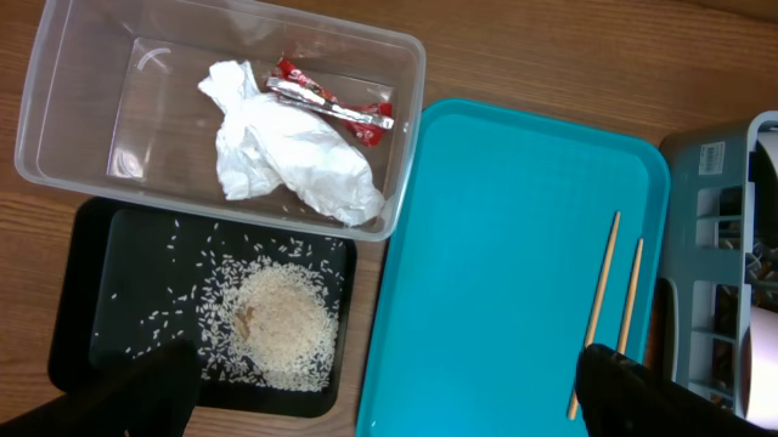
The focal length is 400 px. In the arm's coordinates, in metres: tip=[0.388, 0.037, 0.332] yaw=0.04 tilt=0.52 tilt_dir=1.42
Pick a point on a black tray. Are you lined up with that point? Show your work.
Black tray: pixel (136, 274)
Going straight down, the gripper lands at: (357, 267)
Gap right in the image: about -0.228 m
Gap up in the image: about -0.008 m
Image right, in the arm's axes = (cos(yaw), sin(yaw)) = (cos(0.04), sin(0.04)) = (0.999, 0.040)
Image up, in the arm's axes = (-sin(yaw), cos(yaw)) = (-0.040, 0.999)
Move = gap right * image right + gap up * image up = -0.228 * (0.999, 0.040) + (-0.008) * (-0.040, 0.999) = (-0.227, -0.017) m
Target = tip + move = (0.388, 0.037) + (-0.227, -0.017) = (0.161, 0.020) m
Distance to move = sqrt((-0.227)^2 + (-0.017)^2) = 0.228 m
Lined up (within 0.02 m)? 0.228 >= 0.02, so no
